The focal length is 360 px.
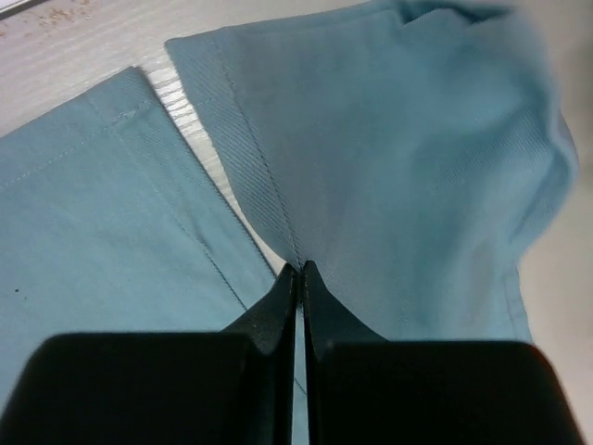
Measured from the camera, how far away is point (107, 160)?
0.194m

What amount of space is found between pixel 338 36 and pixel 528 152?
12.8 centimetres

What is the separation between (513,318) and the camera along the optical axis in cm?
26.5

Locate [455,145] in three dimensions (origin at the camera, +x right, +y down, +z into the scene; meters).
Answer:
(0.089, -0.046, 0.210)

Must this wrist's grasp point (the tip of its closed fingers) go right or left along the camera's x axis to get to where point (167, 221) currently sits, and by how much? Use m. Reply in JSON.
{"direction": "left", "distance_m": 0.076}

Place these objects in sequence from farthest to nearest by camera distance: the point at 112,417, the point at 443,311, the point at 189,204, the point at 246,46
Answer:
the point at 443,311, the point at 189,204, the point at 246,46, the point at 112,417

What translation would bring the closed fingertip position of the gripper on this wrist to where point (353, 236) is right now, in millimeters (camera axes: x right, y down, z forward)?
(33, -11, 73)

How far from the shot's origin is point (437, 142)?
209 millimetres

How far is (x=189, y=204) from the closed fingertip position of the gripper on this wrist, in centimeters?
9.0

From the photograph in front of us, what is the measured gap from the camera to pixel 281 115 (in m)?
0.193

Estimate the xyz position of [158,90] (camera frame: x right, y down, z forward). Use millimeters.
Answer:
(-74, -69, 186)

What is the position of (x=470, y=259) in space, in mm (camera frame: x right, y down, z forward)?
(109, 23, 234)

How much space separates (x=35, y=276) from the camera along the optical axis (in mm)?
209

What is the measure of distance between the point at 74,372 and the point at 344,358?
24mm

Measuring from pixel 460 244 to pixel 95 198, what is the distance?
0.218 meters

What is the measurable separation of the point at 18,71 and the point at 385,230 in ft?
0.696

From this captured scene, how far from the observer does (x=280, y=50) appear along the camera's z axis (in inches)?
7.33

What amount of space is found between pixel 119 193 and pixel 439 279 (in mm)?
202

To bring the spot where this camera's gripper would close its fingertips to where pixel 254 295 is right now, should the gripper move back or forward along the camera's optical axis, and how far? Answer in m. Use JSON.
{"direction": "forward", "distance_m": 0.081}

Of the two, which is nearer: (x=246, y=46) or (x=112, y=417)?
(x=112, y=417)

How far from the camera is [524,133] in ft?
0.678

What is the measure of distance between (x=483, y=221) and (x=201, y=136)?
0.574 ft

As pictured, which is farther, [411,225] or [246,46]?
[411,225]

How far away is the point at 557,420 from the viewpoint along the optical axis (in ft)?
0.096

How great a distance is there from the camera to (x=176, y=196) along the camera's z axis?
204mm

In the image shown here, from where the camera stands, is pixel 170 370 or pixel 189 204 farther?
pixel 189 204

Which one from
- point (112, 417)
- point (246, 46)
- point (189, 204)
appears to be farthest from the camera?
point (189, 204)
